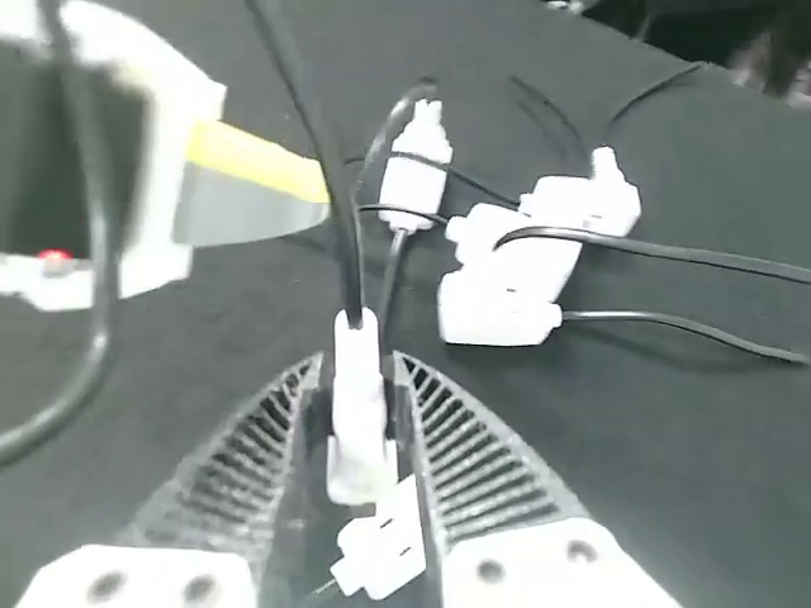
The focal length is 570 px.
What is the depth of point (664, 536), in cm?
23.9
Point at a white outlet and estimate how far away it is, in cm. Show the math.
Location: (378, 555)
Edges: (365, 517), (414, 578)
Size in the image = √((414 - 365)² + (578 - 517)²) = 78 px
Real size ≈ 2.9 cm
Distance from the camera = focal length · real size / size in the image = 570 · 2.9 / 78 = 21.2 cm
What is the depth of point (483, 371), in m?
0.272
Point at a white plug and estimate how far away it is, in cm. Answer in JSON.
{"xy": [357, 419], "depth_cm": 12.5}
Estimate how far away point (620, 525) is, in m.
0.240
